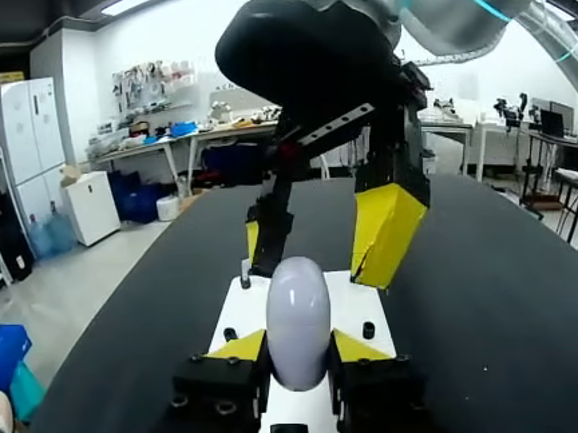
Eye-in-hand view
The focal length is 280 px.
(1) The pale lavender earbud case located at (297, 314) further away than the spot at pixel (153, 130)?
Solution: no
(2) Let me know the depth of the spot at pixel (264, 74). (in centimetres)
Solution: 15.1
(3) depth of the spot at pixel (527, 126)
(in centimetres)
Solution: 216.7
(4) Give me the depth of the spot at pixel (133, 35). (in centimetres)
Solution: 259.1
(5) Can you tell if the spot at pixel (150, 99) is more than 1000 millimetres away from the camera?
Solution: yes
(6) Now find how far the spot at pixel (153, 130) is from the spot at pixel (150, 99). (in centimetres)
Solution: 38.5
